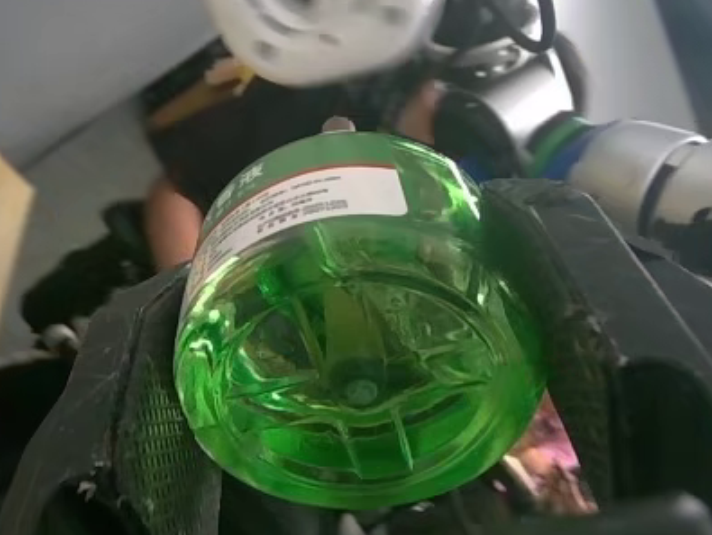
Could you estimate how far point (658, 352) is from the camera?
0.065 meters

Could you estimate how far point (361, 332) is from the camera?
0.084 meters

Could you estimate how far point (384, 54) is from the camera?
0.165 meters

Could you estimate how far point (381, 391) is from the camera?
0.089 meters

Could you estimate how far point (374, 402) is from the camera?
0.090 meters

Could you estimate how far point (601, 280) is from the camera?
0.072 meters

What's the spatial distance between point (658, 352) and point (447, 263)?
0.023 meters

